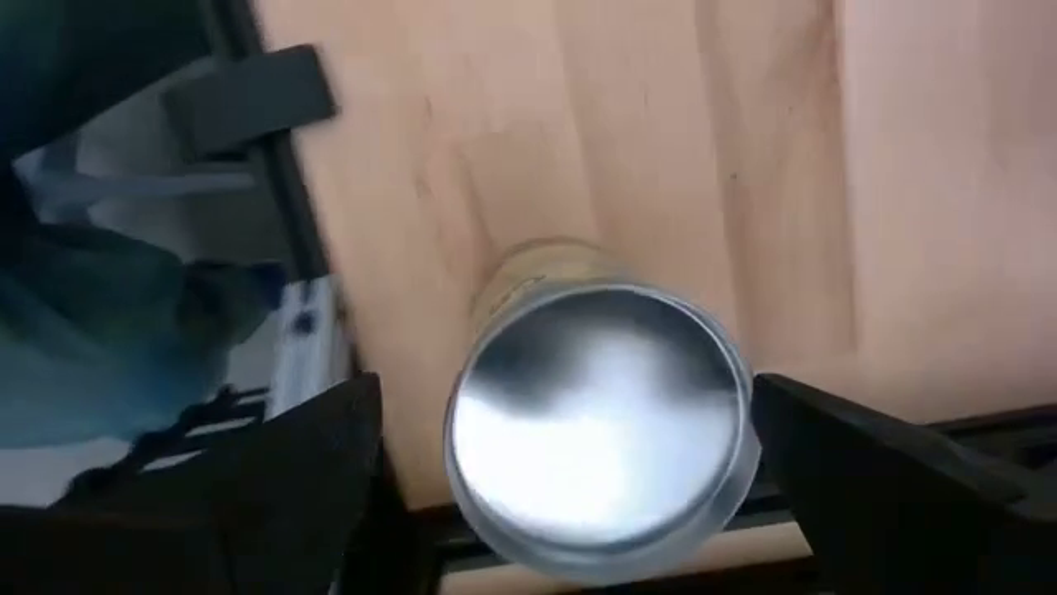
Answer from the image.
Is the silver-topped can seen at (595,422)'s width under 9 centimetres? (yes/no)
Yes
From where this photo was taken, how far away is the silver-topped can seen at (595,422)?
The depth is 4.6 inches.
